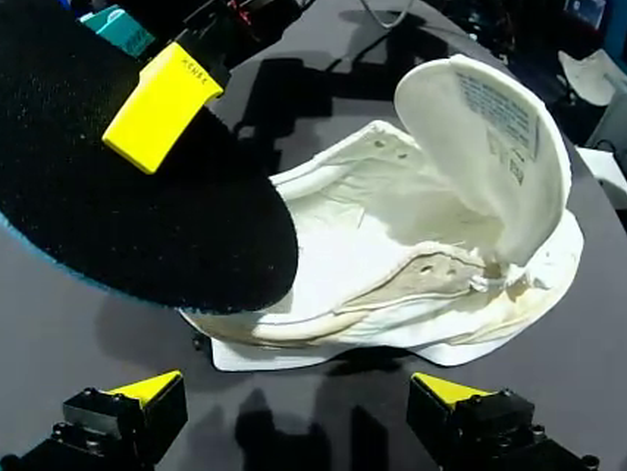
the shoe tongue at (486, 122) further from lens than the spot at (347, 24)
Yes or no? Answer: no
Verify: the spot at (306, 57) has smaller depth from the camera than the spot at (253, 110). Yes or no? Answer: no
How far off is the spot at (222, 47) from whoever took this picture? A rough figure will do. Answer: ~10 cm
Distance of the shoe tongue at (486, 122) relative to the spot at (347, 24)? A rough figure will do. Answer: ~55 cm
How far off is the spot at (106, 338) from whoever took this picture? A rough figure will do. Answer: ~20 cm
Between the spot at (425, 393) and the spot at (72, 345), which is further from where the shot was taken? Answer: the spot at (72, 345)
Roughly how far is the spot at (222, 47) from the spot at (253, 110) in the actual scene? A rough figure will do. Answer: ~25 cm
